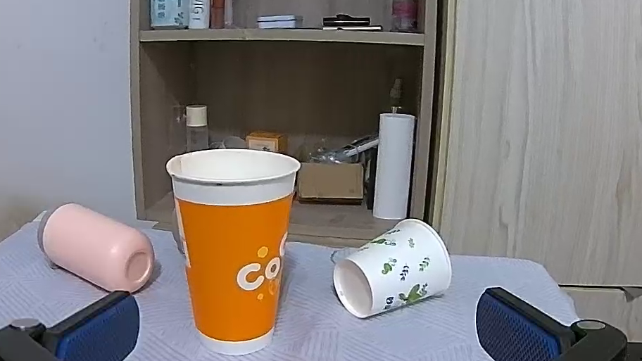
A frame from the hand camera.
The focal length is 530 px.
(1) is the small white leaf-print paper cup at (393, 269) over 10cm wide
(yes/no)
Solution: No
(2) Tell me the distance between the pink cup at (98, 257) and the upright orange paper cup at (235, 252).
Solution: 15.8cm
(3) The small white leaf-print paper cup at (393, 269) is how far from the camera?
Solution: 40.4cm
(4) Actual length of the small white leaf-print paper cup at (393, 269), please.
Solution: 10.0cm
